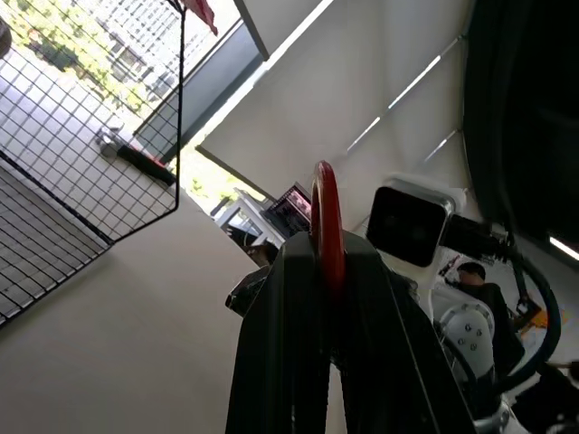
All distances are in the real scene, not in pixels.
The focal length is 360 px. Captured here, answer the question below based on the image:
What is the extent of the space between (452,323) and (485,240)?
0.087m

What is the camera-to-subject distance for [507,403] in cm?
27.4

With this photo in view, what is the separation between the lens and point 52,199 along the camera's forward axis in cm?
31.7

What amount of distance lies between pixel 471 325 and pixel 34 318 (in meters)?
0.278

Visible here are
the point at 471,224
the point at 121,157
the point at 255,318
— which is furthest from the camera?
the point at 121,157

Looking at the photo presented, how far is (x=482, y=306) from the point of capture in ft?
0.847

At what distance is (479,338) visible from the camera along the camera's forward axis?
252mm

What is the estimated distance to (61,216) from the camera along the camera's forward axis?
0.307 meters

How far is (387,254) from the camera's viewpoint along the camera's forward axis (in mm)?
220

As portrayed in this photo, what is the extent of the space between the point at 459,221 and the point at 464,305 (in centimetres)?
9.0

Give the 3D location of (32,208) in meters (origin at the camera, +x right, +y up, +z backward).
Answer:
(-0.206, 0.007, -0.284)

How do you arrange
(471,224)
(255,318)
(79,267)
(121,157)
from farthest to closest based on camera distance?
(121,157)
(79,267)
(471,224)
(255,318)

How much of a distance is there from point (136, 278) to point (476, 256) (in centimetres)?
27.3

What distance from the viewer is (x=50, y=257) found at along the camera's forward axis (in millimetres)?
255

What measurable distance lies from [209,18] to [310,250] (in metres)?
0.262

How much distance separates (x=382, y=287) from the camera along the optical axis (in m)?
0.069

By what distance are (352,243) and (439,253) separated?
0.474 ft

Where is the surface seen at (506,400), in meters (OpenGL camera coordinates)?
(0.163, -0.140, -0.271)

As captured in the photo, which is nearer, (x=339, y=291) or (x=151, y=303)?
(x=339, y=291)

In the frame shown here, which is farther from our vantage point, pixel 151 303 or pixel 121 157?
pixel 121 157

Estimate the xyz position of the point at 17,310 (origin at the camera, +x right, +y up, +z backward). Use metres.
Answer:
(-0.154, -0.053, -0.200)

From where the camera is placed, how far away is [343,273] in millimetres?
73
